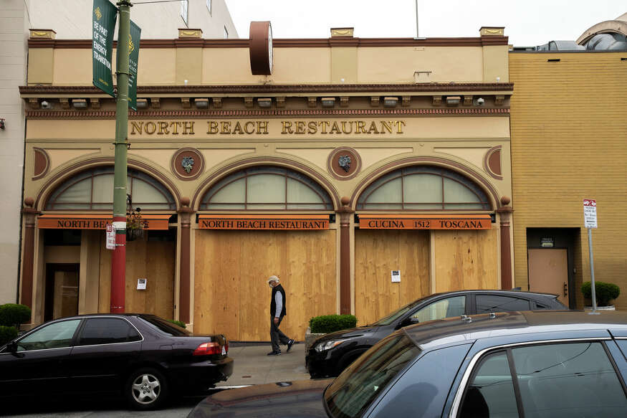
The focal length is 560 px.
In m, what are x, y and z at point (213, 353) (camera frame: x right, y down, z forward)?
(-1.50, 2.16, 8.38)

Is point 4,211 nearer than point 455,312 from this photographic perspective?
No

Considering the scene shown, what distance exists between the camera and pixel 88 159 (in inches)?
608

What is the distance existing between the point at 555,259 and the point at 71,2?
16695mm

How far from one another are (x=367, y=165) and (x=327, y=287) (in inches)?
138

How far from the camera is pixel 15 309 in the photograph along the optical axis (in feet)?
45.8

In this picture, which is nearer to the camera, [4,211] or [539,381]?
[539,381]

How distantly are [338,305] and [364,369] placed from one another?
11315mm

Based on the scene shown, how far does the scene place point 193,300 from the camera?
592 inches

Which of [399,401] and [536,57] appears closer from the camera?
[399,401]

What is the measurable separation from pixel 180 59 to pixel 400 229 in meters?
7.68

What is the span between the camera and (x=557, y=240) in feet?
51.2

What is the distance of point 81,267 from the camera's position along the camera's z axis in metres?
15.5

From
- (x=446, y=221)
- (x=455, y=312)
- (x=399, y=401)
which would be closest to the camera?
(x=399, y=401)

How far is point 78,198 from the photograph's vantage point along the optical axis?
614 inches

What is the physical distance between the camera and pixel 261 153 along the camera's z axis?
1538 cm

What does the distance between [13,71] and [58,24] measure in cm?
252

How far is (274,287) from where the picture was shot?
13.5m

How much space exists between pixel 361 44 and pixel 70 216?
928 cm

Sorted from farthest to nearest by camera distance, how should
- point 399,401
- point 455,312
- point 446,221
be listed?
point 446,221 > point 455,312 > point 399,401

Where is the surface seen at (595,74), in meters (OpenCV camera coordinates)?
(7.84, -3.75, 15.59)

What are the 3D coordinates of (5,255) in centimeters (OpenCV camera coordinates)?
(-833, 126, 1513)

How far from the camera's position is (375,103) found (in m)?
15.3
